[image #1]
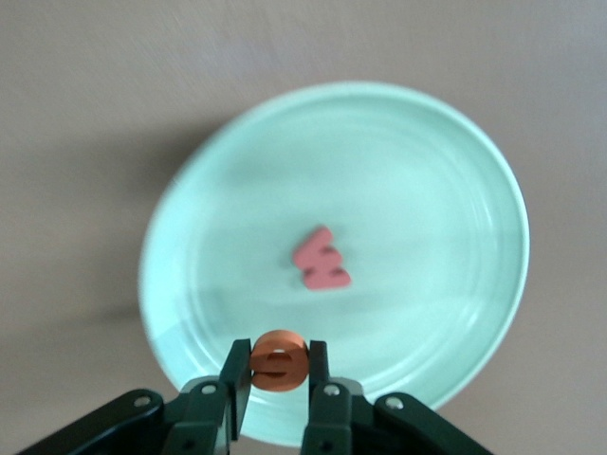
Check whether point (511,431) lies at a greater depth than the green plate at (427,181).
yes

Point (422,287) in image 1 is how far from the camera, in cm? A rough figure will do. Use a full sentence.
Measured from the camera, point (422,287) in image 1 is 21 cm away.

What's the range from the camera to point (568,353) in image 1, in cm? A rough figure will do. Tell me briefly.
The depth at point (568,353) in image 1 is 26 cm.

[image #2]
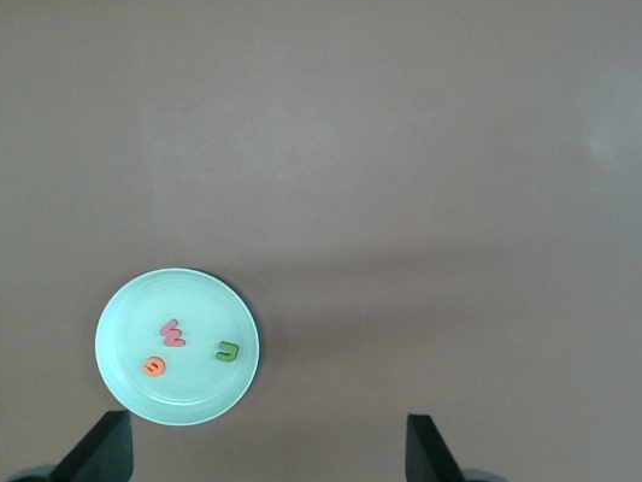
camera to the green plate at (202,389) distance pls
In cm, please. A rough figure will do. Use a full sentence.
By my estimate, the green plate at (202,389) is 58 cm from the camera.

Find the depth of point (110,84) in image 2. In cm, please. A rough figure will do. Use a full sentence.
By my estimate, point (110,84) in image 2 is 55 cm from the camera.

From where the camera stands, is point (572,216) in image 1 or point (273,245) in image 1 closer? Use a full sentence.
Looking at point (572,216) in image 1 and point (273,245) in image 1, what sits nearer the lens is point (273,245) in image 1.

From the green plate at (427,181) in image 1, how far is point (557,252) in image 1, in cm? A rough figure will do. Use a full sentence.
The green plate at (427,181) in image 1 and point (557,252) in image 1 are 11 cm apart.

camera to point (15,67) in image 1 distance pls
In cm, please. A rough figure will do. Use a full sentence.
The distance from the camera to point (15,67) in image 1 comes out to 15 cm.

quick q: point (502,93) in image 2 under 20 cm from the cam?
no

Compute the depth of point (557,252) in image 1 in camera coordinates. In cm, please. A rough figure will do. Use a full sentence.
By my estimate, point (557,252) in image 1 is 23 cm from the camera.

